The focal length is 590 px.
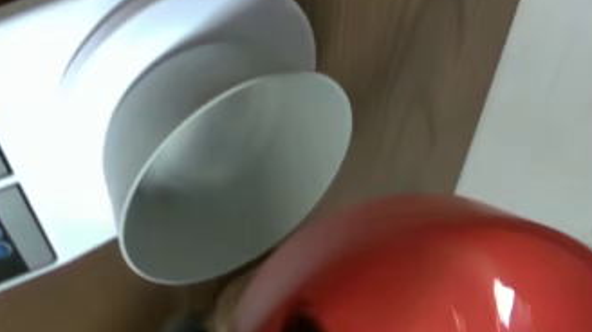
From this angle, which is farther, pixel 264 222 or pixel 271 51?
pixel 264 222

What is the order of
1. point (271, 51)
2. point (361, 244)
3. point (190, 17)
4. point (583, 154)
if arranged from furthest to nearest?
point (583, 154) > point (271, 51) > point (190, 17) > point (361, 244)

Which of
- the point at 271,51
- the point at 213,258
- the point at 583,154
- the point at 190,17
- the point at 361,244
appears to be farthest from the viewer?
the point at 583,154

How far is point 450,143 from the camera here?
584 millimetres

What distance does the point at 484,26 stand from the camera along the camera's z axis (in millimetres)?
475

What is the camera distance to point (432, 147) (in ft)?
1.847

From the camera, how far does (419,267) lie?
106 millimetres

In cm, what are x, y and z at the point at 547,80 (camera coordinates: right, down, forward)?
(20.9, -7.2, 50.7)

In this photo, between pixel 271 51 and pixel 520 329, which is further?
pixel 271 51

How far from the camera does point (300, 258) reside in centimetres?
9.8

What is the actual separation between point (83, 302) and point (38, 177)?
0.491ft

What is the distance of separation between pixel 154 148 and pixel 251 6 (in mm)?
85

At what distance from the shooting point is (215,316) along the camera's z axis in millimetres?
498

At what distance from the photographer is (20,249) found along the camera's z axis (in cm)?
28.9

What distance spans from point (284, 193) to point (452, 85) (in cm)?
25.6

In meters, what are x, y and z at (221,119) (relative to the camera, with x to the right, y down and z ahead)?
(-0.038, -0.023, 0.291)

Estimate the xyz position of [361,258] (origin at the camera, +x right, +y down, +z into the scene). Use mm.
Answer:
(10, 15, 97)

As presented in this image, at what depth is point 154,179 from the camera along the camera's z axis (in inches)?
11.34

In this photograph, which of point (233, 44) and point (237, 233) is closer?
point (233, 44)

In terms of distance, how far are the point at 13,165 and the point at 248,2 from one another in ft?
0.414

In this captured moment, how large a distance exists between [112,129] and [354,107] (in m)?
0.230

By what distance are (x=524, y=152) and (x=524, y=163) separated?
1.3cm

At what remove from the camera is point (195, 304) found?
1.572 feet
